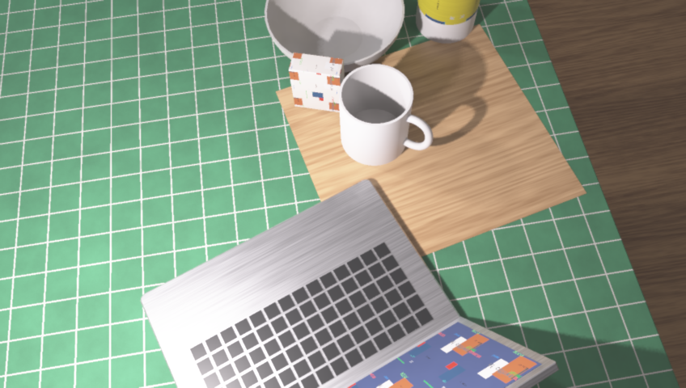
Operator: Camera-to-laptop near 328,312 range in cm?
Robot: 70.0
Operator: Camera-to-box near 316,81 range in cm?
Robot: 77.6
Operator: Camera-to-bowl near 335,28 range in cm?
Robot: 89.4
Operator: Camera-to-mug near 378,105 range in cm?
Robot: 82.2
